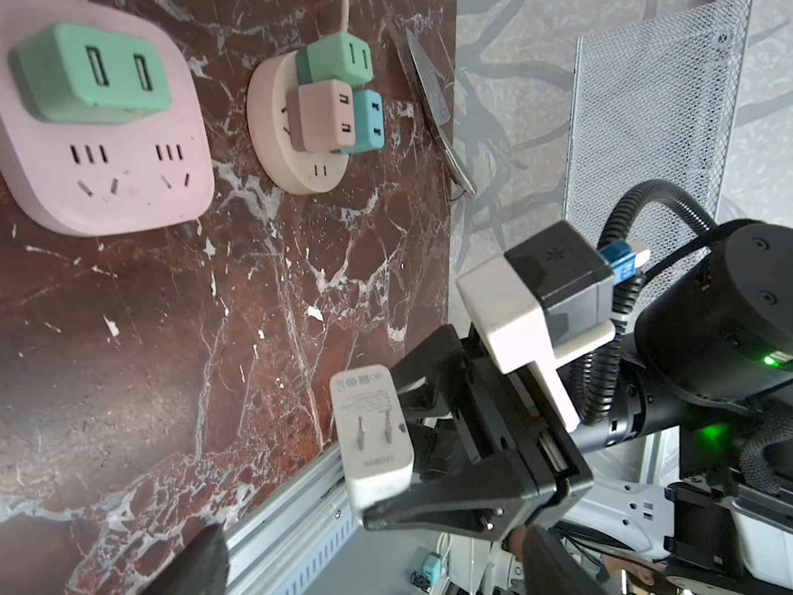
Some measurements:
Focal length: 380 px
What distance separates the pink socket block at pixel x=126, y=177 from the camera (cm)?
Roughly 19.9 cm
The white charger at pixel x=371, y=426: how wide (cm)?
Roughly 3.1 cm
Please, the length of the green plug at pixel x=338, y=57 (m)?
Roughly 0.057 m
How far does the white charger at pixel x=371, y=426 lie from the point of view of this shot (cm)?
Roughly 17.3 cm
